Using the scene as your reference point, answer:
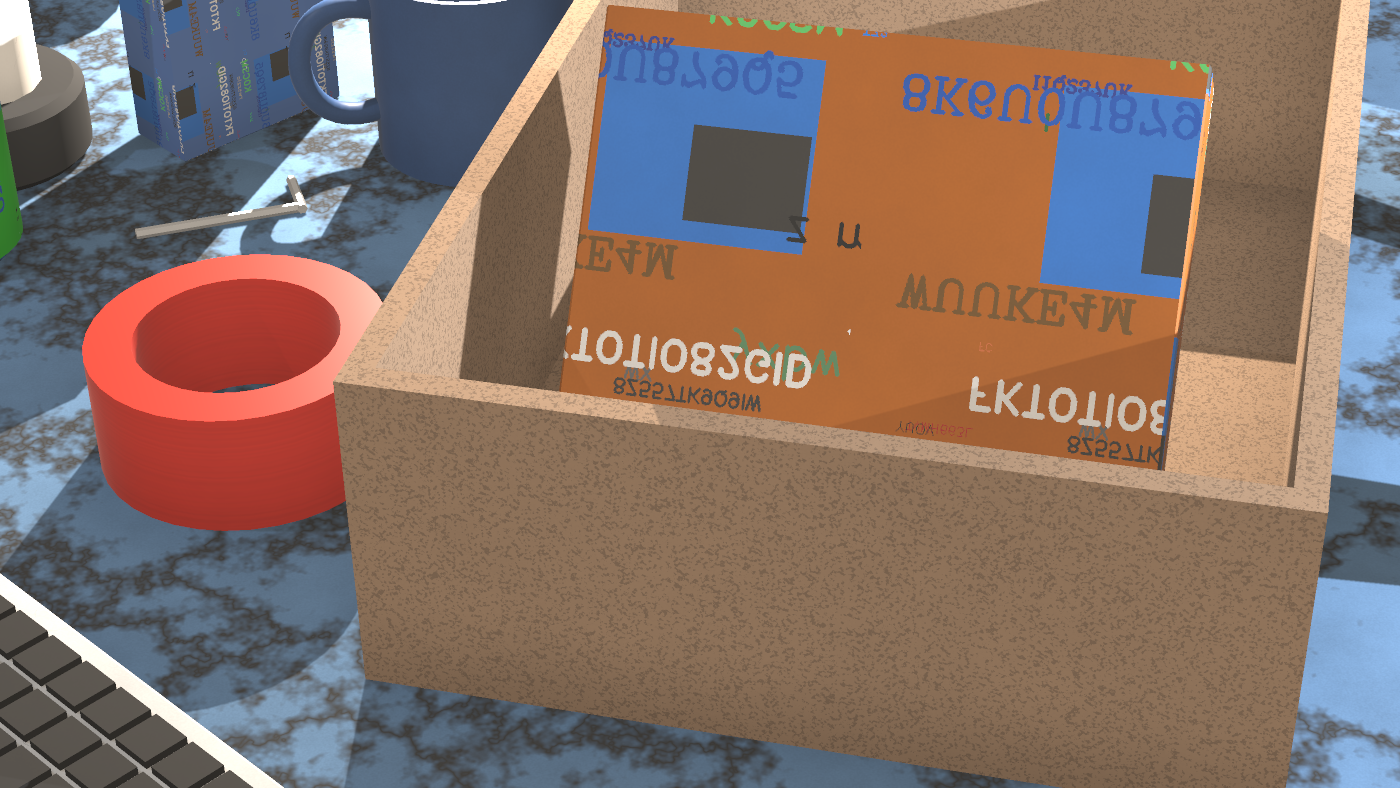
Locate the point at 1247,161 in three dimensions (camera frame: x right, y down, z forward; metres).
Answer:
(0.234, -0.099, 1.133)

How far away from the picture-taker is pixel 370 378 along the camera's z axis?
81.5cm

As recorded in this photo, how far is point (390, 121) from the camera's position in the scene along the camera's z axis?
115.0 centimetres

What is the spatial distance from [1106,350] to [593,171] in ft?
0.598

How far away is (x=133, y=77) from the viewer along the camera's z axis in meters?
1.172

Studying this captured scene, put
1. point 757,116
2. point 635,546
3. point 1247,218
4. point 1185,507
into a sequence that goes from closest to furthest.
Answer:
point 1185,507
point 635,546
point 757,116
point 1247,218

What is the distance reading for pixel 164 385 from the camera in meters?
0.941

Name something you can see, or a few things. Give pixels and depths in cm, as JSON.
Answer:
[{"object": "mug", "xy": [431, 73], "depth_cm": 112.0}]

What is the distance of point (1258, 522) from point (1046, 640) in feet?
0.261

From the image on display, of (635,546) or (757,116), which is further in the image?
(757,116)

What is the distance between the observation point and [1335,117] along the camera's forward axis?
3.097ft

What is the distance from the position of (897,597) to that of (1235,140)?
40.0cm

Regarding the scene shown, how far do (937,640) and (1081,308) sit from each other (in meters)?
0.125

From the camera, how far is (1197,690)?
80.0 cm

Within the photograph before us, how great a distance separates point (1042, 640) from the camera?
0.804 metres

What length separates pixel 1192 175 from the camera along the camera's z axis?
855 millimetres

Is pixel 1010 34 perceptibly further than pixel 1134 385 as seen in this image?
Yes

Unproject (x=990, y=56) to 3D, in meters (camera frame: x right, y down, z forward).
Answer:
(0.095, -0.111, 0.868)
